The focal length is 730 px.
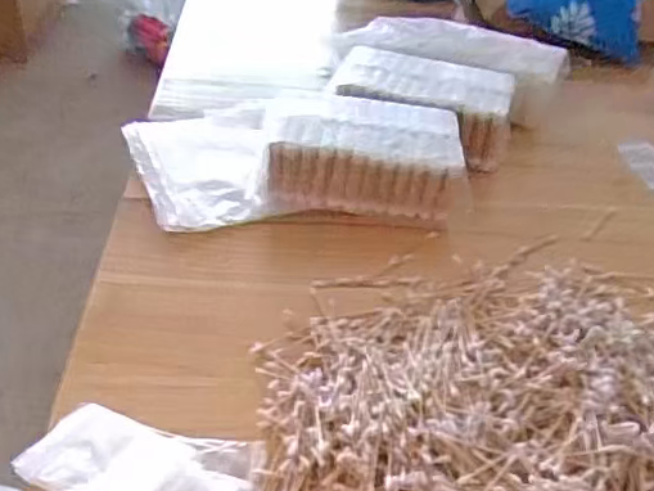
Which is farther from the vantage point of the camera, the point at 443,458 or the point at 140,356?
the point at 140,356

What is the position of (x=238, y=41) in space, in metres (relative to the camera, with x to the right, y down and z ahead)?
(-0.124, -0.286, 1.038)

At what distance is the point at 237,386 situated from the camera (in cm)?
58.1

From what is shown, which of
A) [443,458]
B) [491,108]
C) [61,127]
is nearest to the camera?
[443,458]

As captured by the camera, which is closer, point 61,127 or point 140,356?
point 140,356

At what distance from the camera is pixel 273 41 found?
1.05m

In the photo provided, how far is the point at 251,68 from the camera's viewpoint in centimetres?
96.9

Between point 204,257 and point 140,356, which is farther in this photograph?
point 204,257

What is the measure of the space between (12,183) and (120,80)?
61.1cm

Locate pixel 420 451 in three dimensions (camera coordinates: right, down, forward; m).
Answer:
(0.063, 0.139, 0.492)

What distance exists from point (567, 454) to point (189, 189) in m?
0.43

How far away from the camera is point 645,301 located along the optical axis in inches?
25.15

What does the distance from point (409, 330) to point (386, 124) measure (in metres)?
0.23

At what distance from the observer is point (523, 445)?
20.22 inches

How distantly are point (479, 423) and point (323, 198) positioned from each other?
0.29 meters

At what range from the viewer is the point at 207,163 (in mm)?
791

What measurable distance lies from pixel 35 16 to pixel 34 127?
19.86 inches

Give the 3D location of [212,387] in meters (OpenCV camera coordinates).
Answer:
(-0.089, 0.111, 0.579)

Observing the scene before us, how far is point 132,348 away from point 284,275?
149mm

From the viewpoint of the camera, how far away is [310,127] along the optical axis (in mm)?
720

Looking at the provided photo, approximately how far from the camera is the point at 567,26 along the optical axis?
101.3 centimetres

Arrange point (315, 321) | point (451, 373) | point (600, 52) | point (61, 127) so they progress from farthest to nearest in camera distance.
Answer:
1. point (61, 127)
2. point (600, 52)
3. point (315, 321)
4. point (451, 373)

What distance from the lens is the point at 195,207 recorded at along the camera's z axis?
0.71 m
